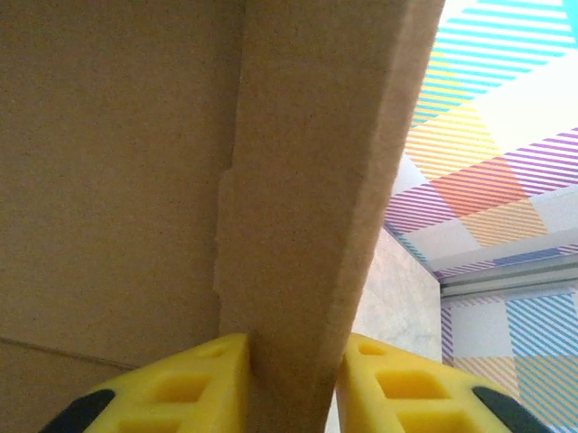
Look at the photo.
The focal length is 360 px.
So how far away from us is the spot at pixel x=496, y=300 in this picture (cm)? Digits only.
58.2
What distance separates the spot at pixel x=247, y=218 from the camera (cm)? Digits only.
9.2
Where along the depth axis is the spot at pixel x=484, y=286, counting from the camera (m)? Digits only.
0.584
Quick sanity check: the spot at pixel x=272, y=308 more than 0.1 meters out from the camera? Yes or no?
No.
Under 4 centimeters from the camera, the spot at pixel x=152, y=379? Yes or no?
No.
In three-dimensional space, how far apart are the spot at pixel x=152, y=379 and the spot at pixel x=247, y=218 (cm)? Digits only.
4.2
